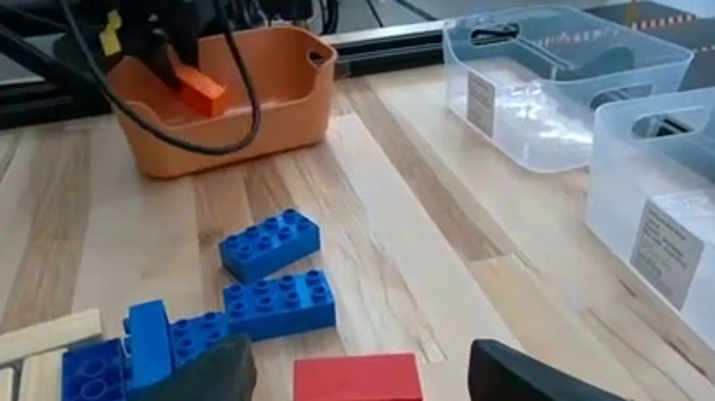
Horizontally, is the gripper to the left or right of the blue brick at column 258, row 251 in the frame?
Right
In the direction the gripper is pointing, would moving 40 cm leave the fingertips short of the blue brick at column 258, row 251? Yes or no?
No
